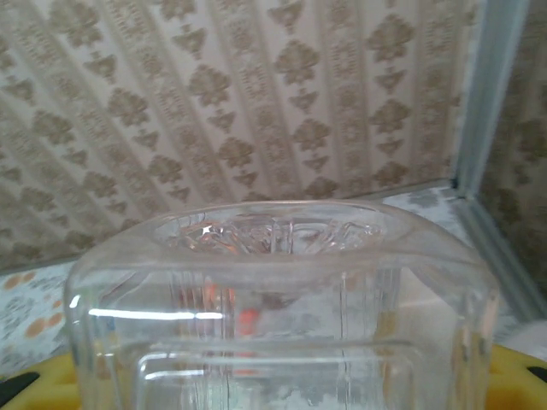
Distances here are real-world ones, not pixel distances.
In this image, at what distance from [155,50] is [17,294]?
2.057 ft

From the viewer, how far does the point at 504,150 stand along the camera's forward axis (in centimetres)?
53.9

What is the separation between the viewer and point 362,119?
58.5cm

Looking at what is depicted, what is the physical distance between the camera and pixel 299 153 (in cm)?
63.0

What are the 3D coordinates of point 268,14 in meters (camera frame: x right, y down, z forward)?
(-0.010, -0.265, 0.460)

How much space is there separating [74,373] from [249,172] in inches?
23.68

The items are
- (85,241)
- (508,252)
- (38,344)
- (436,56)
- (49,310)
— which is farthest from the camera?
(85,241)

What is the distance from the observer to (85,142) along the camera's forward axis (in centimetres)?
58.7

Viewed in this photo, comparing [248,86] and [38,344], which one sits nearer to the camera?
[248,86]

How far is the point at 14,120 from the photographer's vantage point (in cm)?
54.9

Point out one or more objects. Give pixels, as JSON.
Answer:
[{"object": "bottle", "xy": [273, 282]}]

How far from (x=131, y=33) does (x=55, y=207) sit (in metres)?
0.420

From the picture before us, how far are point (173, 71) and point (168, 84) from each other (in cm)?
2.4

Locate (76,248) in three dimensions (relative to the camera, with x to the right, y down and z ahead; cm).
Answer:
(-47.3, 10.3, 78.5)

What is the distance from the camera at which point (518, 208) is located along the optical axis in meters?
0.538

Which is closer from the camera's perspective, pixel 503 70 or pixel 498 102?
pixel 503 70

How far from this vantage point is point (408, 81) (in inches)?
21.30

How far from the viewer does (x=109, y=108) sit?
1.792ft
